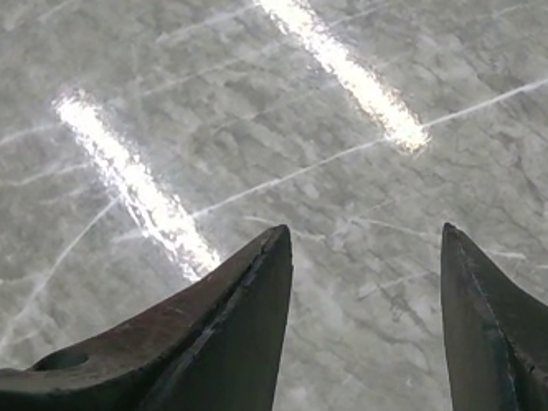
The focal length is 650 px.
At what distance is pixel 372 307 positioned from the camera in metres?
0.341

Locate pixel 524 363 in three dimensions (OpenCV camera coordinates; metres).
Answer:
(0.028, 0.018, 0.071)

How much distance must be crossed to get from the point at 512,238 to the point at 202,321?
26.6cm

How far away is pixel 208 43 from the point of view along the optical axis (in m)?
0.384

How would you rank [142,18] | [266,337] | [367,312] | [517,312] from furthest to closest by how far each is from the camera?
1. [142,18]
2. [367,312]
3. [266,337]
4. [517,312]

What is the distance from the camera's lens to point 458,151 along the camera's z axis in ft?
1.109

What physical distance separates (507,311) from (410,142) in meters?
0.262

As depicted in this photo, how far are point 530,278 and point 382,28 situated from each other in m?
0.159

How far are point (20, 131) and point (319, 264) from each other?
0.646 ft

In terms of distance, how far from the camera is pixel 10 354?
0.392 m

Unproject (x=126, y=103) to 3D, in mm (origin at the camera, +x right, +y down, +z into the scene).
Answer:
(-84, -60, 393)

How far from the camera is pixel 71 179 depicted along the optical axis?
0.396 meters

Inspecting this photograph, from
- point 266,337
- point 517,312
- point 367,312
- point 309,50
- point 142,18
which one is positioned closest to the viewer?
point 517,312

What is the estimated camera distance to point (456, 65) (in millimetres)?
344

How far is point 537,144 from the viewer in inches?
12.87

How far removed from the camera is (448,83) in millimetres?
344

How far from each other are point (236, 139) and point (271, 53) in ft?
0.175

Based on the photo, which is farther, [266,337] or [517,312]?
[266,337]

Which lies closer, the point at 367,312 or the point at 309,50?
the point at 367,312

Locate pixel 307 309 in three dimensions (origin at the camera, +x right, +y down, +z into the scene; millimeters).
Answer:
(19, 55, 350)

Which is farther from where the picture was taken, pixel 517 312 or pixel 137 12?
pixel 137 12

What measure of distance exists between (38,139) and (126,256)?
0.090 m

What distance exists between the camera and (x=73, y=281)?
0.388 meters
